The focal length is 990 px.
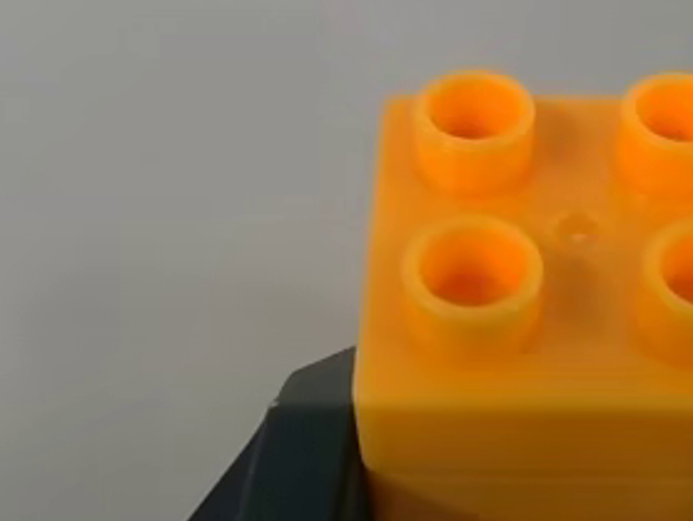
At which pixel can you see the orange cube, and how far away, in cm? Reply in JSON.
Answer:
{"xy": [584, 370], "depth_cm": 6.7}

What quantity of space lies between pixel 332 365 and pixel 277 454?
15 millimetres

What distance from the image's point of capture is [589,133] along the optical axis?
0.270 ft

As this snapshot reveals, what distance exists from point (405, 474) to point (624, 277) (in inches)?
0.87

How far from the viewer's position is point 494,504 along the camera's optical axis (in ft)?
0.244

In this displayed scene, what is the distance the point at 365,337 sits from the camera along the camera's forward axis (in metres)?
0.072

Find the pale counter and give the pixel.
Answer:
(3, 90)

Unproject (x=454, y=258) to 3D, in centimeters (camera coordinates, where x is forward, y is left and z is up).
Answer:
(7.3, -0.8, 0.0)

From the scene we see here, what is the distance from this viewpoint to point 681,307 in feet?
0.211

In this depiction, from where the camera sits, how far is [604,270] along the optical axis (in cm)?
7.3

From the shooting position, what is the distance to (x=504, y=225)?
7.2 cm

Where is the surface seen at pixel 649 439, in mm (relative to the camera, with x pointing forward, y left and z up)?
(67, -21, -13)

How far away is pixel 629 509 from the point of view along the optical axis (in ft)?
0.239

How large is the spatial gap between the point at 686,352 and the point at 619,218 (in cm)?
1.4

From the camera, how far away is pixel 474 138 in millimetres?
84
